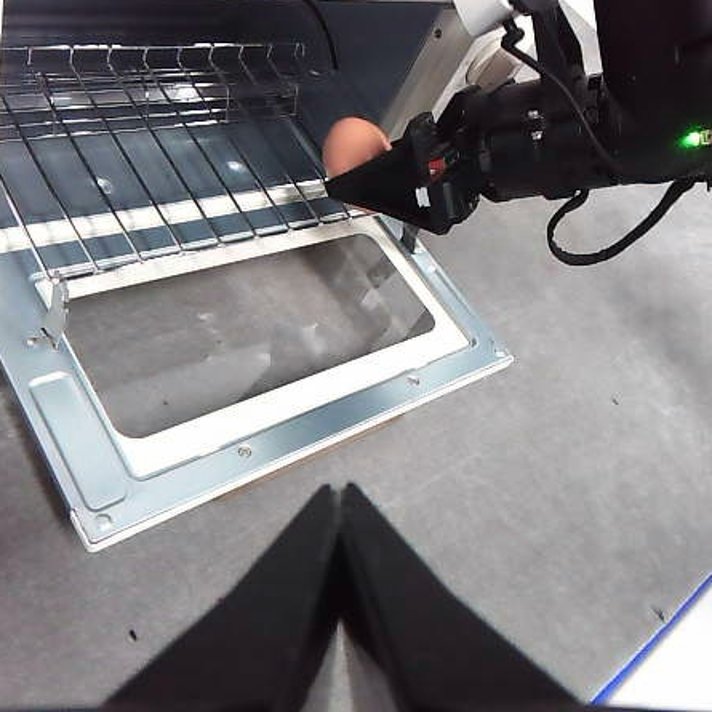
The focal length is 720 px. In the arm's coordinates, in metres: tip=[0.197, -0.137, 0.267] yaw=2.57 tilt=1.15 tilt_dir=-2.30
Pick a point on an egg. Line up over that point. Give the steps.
Egg: at (356, 143)
Spot straight below the gripper: below the picture
Error right in the picture ≈ 0.055 m
Error up in the picture ≈ 0.331 m
Picture right, in the arm's axes = (cos(yaw), sin(yaw)) = (cos(2.57), sin(2.57)) = (-0.841, 0.541)
Picture up, in the arm's axes = (-sin(yaw), cos(yaw)) = (-0.541, -0.841)
Move = error right × picture right + error up × picture up = 0.055 × (-0.841, 0.541) + 0.331 × (-0.541, -0.841) = (-0.225, -0.249) m
Target = tip + move = (0.197, -0.137) + (-0.225, -0.249) = (-0.028, -0.386) m
Length of the move = √((-0.225)² + (-0.249)²) = 0.336 m
Lined up already (within 0.02 m)? 0.336 ≥ 0.02, so no
